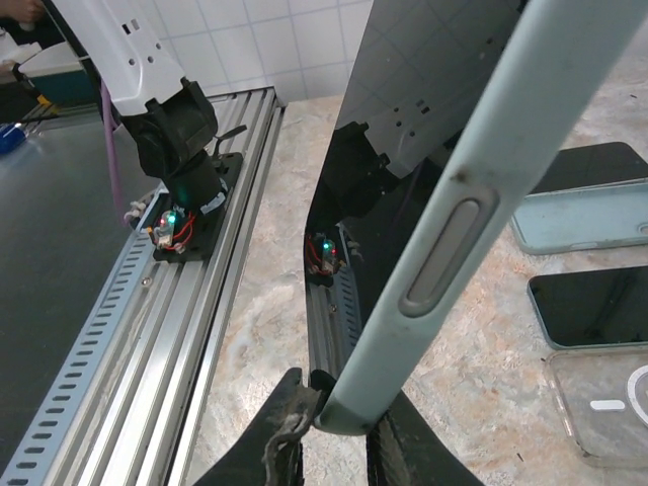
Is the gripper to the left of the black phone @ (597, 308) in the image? yes
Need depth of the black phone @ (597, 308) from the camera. From the viewpoint of this photo, the black phone @ (597, 308) is 0.311m away.
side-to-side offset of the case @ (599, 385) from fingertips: Lining my fingers up with the case @ (599, 385) takes a sideways move of 0.190m right.
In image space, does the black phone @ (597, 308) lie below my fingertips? No.
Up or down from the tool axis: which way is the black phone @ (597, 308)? In the gripper's own frame, the vertical direction toward the black phone @ (597, 308) is down.
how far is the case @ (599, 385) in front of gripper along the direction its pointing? The forward offset of the case @ (599, 385) from the gripper's fingertips along the gripper's axis is 0.140m.
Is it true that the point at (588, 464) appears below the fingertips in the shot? Yes.
